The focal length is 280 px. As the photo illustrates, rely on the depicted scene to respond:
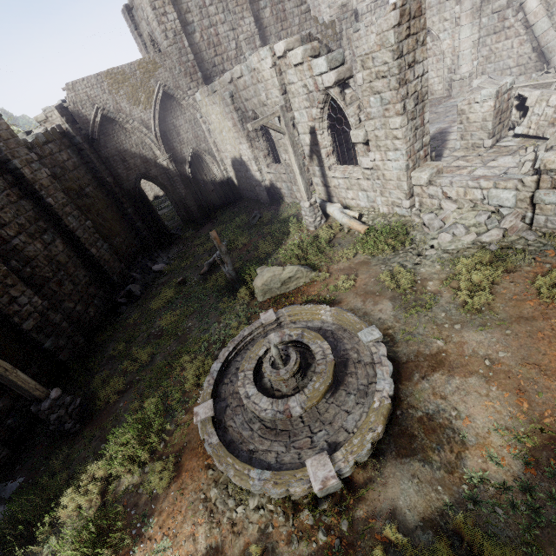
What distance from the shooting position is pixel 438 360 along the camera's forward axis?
5.36m

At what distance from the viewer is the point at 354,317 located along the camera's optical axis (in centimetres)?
645

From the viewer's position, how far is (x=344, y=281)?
322 inches

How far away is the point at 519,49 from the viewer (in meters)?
15.6

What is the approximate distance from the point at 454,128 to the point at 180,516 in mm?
18532

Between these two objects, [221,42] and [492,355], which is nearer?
[492,355]

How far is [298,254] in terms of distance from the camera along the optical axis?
34.4ft

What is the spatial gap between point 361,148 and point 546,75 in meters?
12.3

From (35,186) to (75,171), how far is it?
11.6 feet

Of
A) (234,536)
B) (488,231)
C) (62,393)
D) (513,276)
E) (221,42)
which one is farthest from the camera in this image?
(221,42)

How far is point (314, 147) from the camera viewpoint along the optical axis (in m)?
12.1

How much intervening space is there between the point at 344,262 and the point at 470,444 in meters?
5.80

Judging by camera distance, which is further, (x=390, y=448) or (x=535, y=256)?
(x=535, y=256)

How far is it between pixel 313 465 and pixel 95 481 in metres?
5.04

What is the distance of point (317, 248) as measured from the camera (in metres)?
10.6

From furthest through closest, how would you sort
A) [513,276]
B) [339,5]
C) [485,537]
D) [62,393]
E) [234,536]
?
1. [339,5]
2. [62,393]
3. [513,276]
4. [234,536]
5. [485,537]

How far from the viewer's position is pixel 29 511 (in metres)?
5.95

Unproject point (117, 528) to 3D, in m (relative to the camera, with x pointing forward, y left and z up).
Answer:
(5.25, 3.03, -4.74)

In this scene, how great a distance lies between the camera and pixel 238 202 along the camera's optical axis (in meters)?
21.3

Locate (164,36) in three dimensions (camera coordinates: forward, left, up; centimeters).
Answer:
(1645, 671, 1432)

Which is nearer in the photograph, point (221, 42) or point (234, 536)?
point (234, 536)

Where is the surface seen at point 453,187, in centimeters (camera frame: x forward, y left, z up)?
(830, -526, 271)

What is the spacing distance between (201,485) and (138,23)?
86.7 ft
